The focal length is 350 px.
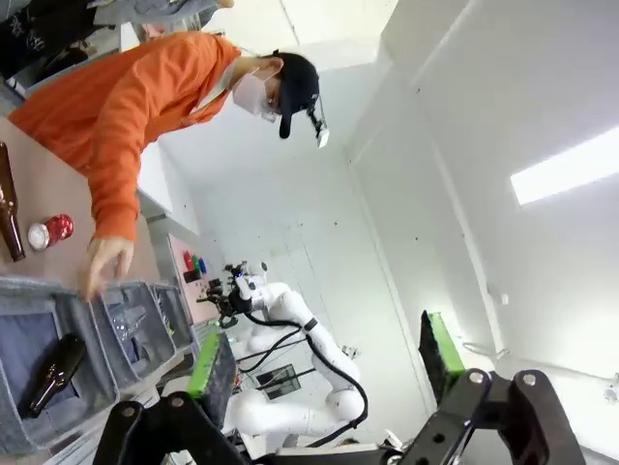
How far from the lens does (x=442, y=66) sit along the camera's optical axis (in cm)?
193.1

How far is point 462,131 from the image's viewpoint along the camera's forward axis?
6.610ft

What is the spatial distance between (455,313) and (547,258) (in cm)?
130.2

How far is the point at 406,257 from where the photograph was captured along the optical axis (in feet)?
11.339

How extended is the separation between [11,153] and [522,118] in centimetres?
200.4

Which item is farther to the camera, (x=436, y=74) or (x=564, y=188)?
(x=436, y=74)

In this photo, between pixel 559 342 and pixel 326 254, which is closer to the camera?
pixel 559 342

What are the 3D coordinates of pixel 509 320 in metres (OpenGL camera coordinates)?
(1.404, -0.578, -2.150)

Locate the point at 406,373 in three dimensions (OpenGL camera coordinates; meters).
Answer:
(1.169, -1.633, -3.915)

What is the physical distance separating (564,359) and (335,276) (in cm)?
262.8

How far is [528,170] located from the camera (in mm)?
1593

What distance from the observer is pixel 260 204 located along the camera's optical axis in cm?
393.3

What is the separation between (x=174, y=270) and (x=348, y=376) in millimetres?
1463

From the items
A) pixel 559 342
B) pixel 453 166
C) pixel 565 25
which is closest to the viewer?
pixel 565 25

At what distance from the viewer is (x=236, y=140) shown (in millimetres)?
3235

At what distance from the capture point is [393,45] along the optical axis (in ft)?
7.625

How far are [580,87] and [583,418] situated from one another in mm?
1886

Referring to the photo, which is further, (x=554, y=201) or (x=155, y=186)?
(x=155, y=186)

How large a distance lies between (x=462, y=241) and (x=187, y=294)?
195.6 centimetres

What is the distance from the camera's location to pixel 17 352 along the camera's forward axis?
37.3 centimetres

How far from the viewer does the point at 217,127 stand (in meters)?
2.930

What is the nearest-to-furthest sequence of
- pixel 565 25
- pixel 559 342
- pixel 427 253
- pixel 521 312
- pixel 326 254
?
pixel 565 25
pixel 559 342
pixel 521 312
pixel 427 253
pixel 326 254

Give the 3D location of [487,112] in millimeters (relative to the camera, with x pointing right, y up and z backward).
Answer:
(1014, 711, -1734)
